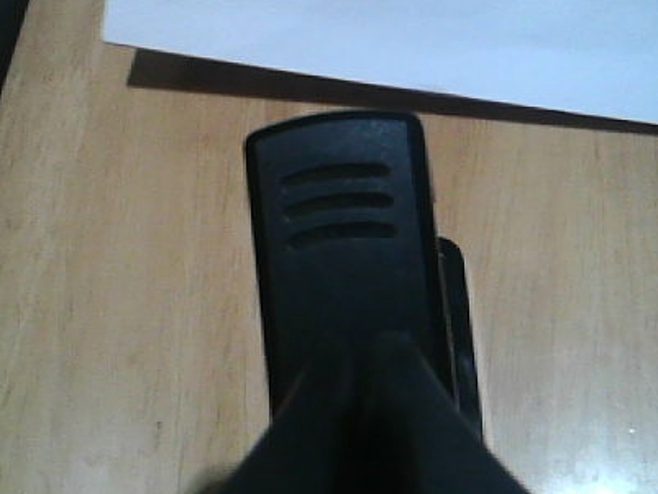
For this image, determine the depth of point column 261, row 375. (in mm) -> The camera is 214 mm from point column 261, row 375.
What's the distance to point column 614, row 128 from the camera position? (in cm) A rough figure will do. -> Its depth is about 22 cm.
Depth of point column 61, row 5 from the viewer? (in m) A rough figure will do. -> Point column 61, row 5 sits about 0.27 m away.
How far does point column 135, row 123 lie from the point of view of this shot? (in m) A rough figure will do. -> It's roughly 0.25 m from the lens.
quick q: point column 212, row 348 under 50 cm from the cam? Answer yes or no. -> yes
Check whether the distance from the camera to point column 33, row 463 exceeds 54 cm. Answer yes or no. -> no
